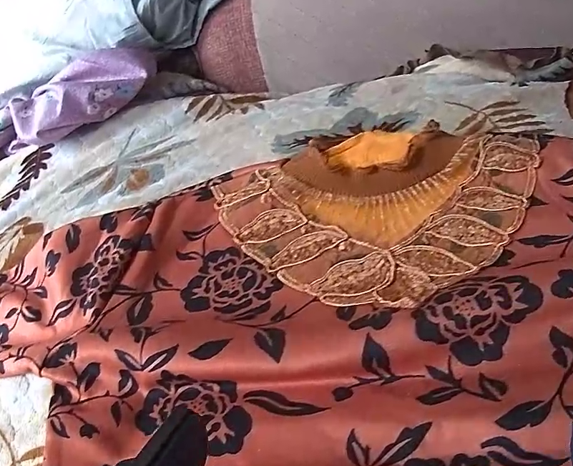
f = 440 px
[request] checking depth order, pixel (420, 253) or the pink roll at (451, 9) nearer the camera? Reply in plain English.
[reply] Pretty sure it's pixel (420, 253).
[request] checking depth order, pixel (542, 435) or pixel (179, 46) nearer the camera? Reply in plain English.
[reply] Pretty sure it's pixel (542, 435).
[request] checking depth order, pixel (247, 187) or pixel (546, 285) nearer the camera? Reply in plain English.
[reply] Pretty sure it's pixel (546, 285).
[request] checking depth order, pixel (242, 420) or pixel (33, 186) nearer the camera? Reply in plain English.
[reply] Pretty sure it's pixel (242, 420).
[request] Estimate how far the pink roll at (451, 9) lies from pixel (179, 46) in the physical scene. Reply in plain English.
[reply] I'd say 38.4cm.
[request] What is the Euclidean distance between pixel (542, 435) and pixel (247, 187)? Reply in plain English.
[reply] I'd say 29.1cm.
